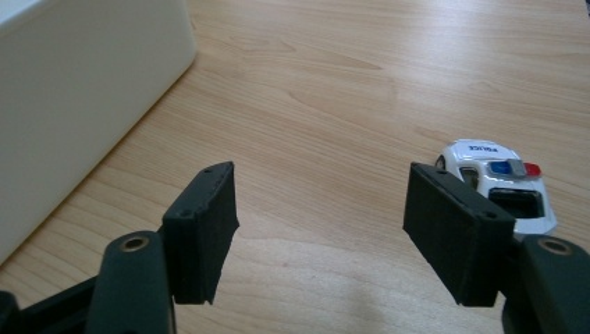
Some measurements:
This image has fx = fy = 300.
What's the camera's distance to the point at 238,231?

16.1 centimetres.

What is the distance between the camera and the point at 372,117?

20.4 centimetres.

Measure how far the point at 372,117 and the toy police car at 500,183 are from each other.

9.1 centimetres.

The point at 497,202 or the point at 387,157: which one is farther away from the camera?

The point at 387,157.

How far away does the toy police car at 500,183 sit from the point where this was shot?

13.3 centimetres.

